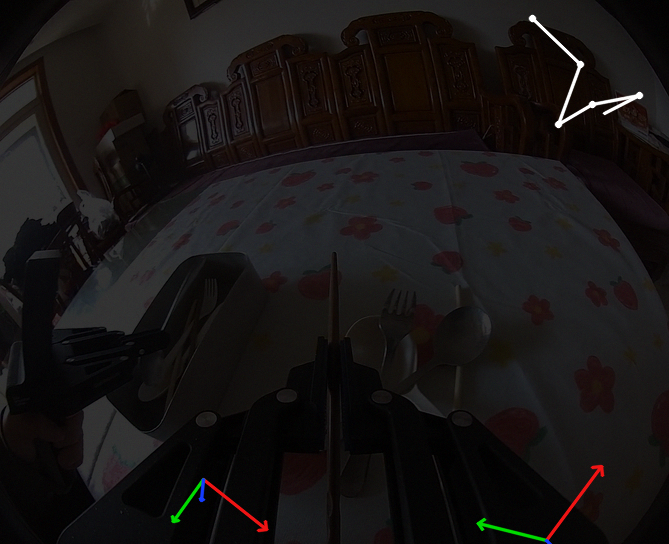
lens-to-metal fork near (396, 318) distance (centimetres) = 19.6
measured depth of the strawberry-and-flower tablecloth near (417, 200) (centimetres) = 35.8
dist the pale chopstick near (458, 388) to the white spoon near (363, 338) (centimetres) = 8.5
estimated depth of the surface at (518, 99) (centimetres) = 40.1
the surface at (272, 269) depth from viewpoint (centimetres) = 32.1
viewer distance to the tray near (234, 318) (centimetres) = 22.7
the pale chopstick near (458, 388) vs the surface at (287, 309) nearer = pale chopstick near (458, 388)
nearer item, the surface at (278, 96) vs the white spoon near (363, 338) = white spoon near (363, 338)
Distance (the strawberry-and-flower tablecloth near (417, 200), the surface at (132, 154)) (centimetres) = 207.2
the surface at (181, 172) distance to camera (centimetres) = 155.8
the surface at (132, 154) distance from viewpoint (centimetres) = 131.7
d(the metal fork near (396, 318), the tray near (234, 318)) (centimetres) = 14.5
